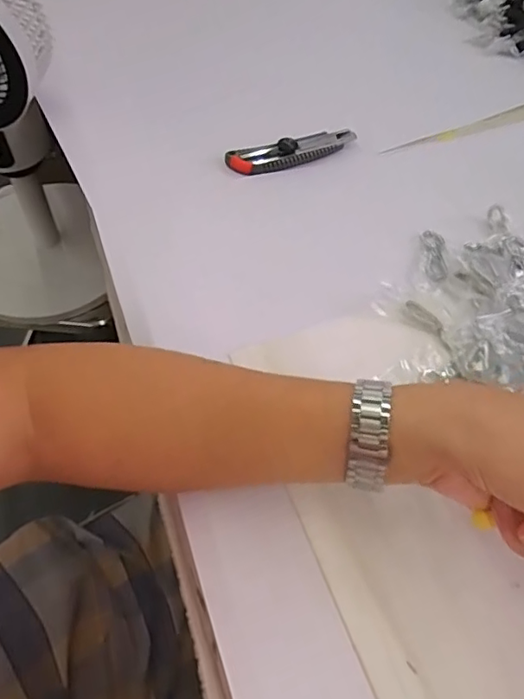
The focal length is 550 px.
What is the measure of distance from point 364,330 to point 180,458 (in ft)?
0.65

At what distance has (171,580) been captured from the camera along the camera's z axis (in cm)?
49.6

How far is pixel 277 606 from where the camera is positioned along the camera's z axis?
35.7 centimetres

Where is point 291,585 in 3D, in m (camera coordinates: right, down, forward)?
(0.018, 0.136, 0.359)

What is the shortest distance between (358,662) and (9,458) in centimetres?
23.0

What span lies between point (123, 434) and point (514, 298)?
1.073 ft

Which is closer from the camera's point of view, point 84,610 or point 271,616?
point 271,616

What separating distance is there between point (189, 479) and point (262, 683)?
0.382 ft

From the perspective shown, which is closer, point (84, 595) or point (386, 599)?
point (386, 599)

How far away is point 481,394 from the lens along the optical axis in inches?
11.74

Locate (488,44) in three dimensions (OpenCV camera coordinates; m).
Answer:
(0.334, -0.450, 0.737)

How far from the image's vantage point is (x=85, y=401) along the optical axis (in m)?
0.33

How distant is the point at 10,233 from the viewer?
0.85m

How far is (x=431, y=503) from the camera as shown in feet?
1.22

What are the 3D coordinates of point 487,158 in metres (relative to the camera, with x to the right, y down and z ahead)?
(0.256, -0.219, 0.592)

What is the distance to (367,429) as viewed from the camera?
0.31m

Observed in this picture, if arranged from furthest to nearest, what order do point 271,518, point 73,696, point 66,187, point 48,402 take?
point 66,187
point 73,696
point 271,518
point 48,402

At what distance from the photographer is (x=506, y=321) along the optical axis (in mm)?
441

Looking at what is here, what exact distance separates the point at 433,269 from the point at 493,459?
0.24 meters

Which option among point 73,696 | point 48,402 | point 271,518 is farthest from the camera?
point 73,696

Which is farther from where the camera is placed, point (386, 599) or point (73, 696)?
point (73, 696)

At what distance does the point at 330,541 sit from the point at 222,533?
67 millimetres

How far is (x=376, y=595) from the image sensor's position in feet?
1.15
